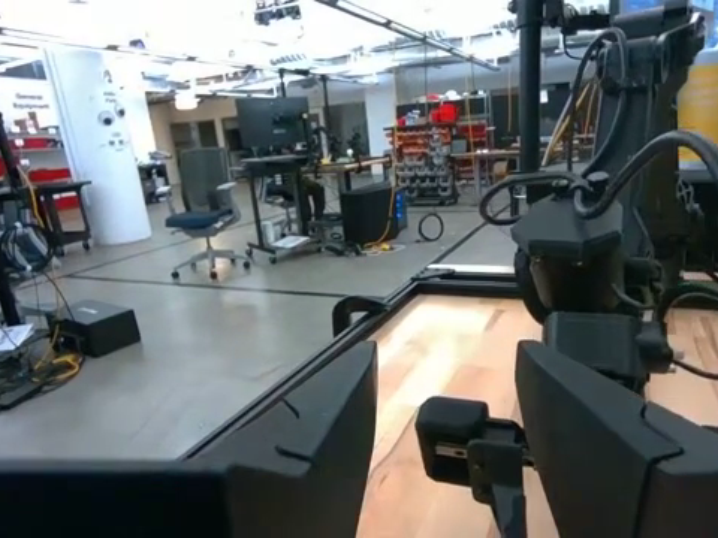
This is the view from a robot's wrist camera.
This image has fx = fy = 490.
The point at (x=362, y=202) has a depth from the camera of four hundred sixty-six centimetres.
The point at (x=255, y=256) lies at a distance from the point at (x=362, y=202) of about one hundred twenty-seven centimetres.
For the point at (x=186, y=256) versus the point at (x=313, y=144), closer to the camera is the point at (x=313, y=144).
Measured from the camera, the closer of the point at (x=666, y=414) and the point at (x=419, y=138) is the point at (x=666, y=414).
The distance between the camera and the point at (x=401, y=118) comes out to five hundred twenty-eight centimetres.
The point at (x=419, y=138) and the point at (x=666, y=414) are five hundred forty-seven centimetres apart.
